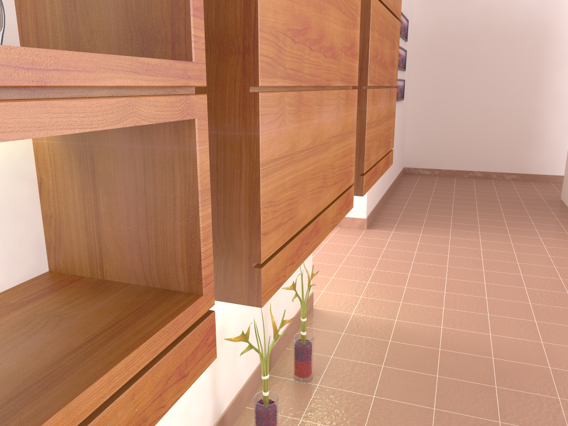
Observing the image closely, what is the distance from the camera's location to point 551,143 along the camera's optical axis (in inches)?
251

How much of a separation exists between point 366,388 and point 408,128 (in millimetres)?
5419

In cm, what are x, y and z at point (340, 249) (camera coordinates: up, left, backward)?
(-28, -44, -384)

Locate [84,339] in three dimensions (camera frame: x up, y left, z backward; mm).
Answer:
(-159, 250, -617)

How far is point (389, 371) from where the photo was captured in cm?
220

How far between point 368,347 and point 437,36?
5.37 m

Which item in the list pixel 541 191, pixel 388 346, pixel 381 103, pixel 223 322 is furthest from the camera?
pixel 541 191

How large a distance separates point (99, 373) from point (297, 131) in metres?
0.71

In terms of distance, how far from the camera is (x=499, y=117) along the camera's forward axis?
6518 millimetres

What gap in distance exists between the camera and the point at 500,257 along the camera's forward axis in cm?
366

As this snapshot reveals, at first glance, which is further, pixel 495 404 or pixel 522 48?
pixel 522 48

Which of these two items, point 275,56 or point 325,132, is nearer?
point 275,56

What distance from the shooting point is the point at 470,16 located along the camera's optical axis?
635 cm

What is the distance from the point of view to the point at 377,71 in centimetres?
207

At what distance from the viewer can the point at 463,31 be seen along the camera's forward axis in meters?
6.42

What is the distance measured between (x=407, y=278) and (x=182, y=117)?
9.31ft

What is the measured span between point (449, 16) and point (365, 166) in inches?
211

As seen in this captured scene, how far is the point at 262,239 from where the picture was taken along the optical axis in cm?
96

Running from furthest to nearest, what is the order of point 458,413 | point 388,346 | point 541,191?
point 541,191 > point 388,346 > point 458,413

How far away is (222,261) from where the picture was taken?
1.00 meters

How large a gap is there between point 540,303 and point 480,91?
4.36 meters

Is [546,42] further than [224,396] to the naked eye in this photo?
Yes

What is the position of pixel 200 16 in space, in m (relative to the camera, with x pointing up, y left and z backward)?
(0.27, 0.11, -0.67)
